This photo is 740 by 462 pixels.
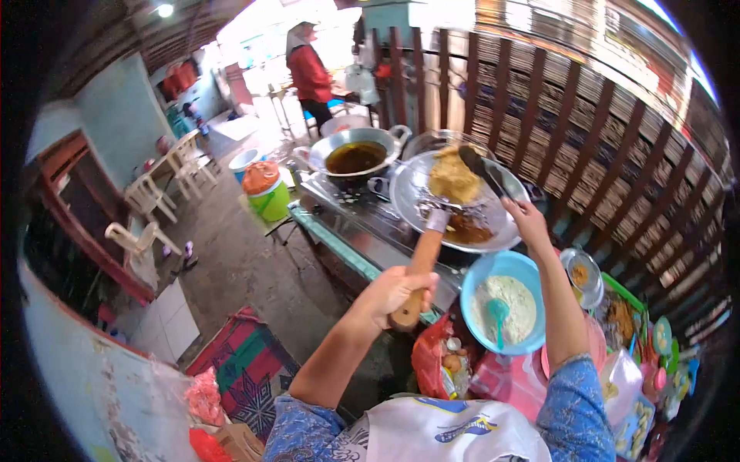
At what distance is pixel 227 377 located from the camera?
1151mm

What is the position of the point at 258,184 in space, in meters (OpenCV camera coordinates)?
(-0.568, -0.263, 1.000)

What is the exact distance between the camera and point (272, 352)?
1.269m

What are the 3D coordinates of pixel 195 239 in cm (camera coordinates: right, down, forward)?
(-196.9, -0.7, 198.2)

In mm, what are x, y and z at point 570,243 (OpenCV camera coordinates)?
(1064, 18, 1003)

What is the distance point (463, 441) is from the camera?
0.168 m

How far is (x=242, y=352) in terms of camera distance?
125.5 centimetres

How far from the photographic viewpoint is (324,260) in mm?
1171

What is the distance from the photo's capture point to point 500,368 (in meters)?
0.500

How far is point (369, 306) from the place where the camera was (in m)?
0.273

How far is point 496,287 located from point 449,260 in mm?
165

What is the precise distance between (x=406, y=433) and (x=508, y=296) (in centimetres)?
51.3

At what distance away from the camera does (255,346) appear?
4.229 ft

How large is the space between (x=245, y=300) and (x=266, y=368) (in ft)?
1.800

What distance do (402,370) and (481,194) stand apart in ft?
3.743

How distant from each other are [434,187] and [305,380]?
484mm

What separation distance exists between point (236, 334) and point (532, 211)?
174.2 cm

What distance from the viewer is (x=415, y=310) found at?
0.898ft
